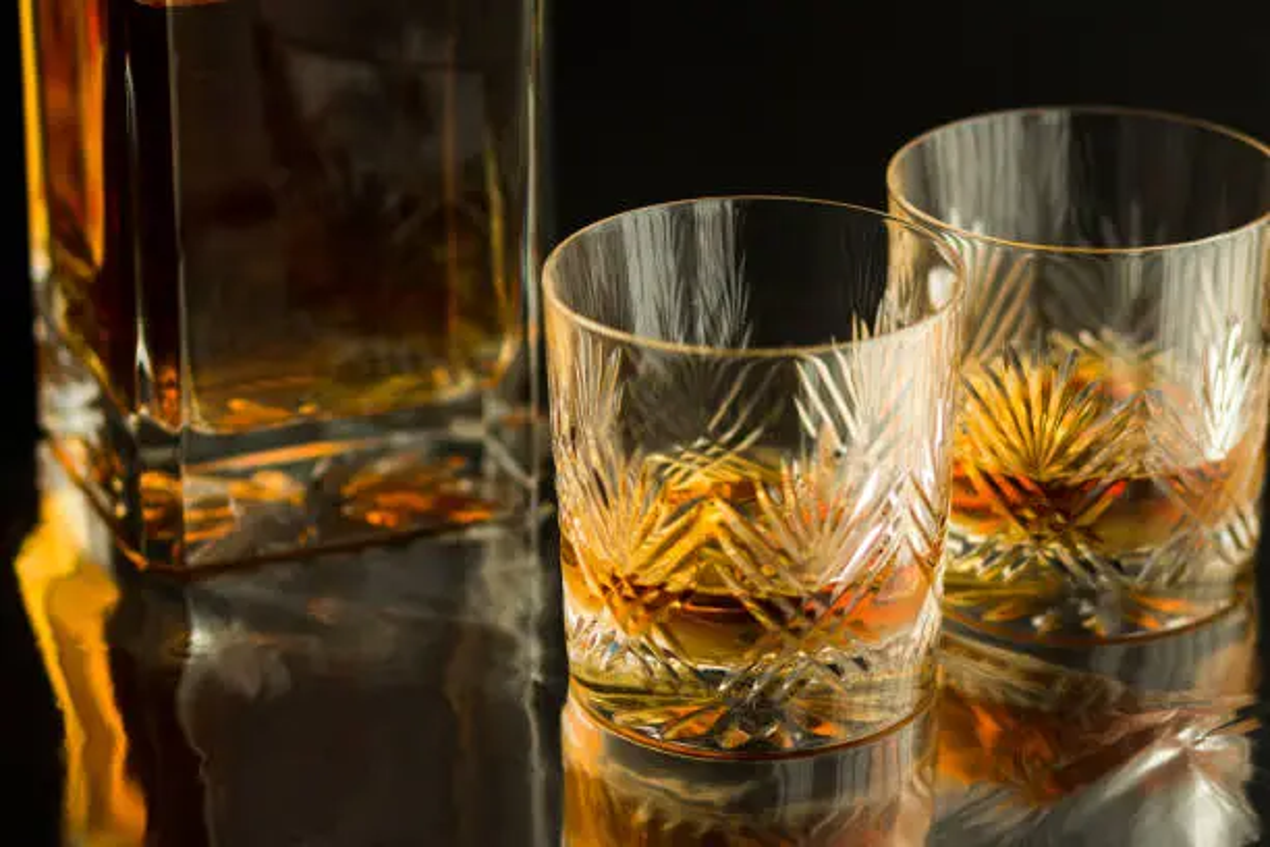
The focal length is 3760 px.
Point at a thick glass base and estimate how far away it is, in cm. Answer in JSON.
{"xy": [287, 474], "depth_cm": 82.8}
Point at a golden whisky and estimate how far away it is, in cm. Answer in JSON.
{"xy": [748, 617], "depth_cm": 73.3}
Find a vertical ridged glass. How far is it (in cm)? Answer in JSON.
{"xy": [752, 468], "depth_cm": 74.7}
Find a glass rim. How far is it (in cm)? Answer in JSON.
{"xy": [758, 351], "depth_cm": 71.2}
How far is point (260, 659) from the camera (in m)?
0.80
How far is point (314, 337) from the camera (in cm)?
82.2
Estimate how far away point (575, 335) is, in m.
0.73
